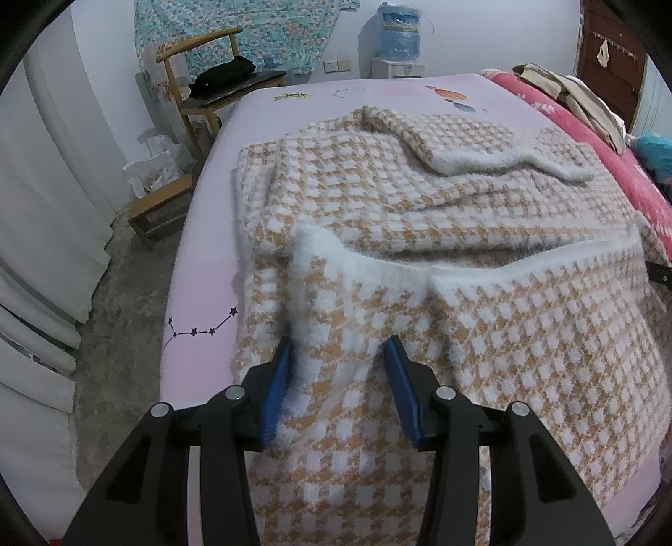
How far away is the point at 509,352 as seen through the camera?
10.3cm

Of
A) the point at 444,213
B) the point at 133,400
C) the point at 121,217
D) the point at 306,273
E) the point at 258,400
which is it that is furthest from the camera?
the point at 121,217

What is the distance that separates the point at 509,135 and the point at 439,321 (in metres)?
0.215

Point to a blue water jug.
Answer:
[399, 33]

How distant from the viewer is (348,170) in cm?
16.0

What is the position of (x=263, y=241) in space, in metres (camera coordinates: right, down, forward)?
(-0.037, -0.021, 0.126)

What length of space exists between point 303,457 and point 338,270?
0.080m

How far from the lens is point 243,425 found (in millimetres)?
64

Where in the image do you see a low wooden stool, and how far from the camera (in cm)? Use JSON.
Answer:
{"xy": [162, 196], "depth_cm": 77.0}

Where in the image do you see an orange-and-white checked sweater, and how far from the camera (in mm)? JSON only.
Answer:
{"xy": [420, 201], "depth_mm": 145}

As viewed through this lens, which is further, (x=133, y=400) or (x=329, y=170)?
(x=133, y=400)

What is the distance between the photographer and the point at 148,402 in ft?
1.792

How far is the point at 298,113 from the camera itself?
12.03 inches

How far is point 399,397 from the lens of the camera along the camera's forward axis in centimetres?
8.5

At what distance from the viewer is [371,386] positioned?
0.106 metres

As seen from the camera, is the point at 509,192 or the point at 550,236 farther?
the point at 509,192

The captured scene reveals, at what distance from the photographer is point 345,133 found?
0.565ft

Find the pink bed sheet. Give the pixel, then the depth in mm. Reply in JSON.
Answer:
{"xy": [201, 336], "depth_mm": 142}

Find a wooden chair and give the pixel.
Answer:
(172, 81)

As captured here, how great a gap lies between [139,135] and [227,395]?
1625mm

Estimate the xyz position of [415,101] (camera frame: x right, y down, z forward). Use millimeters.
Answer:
(131, -300, 334)

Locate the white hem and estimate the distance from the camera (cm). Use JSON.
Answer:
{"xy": [318, 248], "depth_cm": 10.7}

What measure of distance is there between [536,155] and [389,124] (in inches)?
5.45
